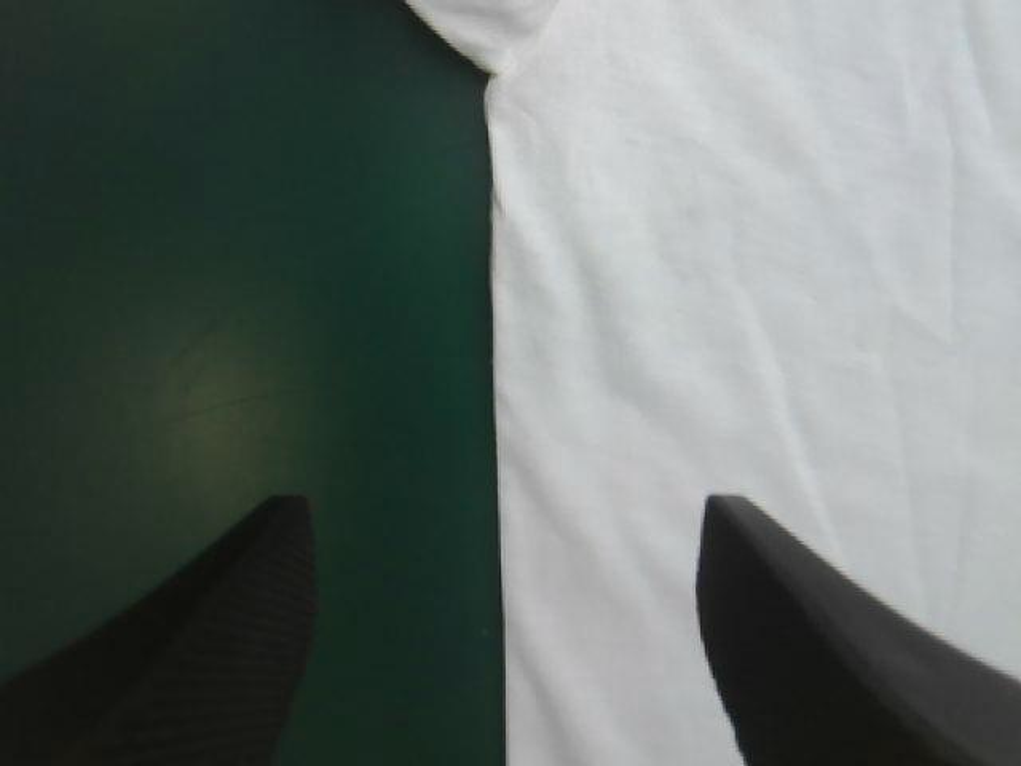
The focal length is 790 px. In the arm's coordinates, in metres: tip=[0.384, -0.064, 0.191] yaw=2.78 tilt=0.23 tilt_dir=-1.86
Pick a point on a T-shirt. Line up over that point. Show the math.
T-shirt: pixel (766, 288)
Where the gripper would land: (515, 404)
Offset right in the picture ≈ 0.069 m
Offset up in the picture ≈ 0.032 m
Picture right, in the arm's axes = (cos(yaw), sin(yaw)) = (cos(2.78), sin(2.78)) = (-0.935, 0.354)
Picture up, in the arm's axes = (-sin(yaw), cos(yaw)) = (-0.354, -0.935)
Move = offset right × picture right + offset up × picture up = 0.069 × (-0.935, 0.354) + 0.032 × (-0.354, -0.935) = (-0.076, -0.005) m
Goal = tip + move = (0.384, -0.064) + (-0.076, -0.005) = (0.308, -0.069) m
Length of the move = √((-0.076)² + (-0.005)²) = 0.076 m
Lined up already (within 0.02 m)? 0.076 ≥ 0.02, so no
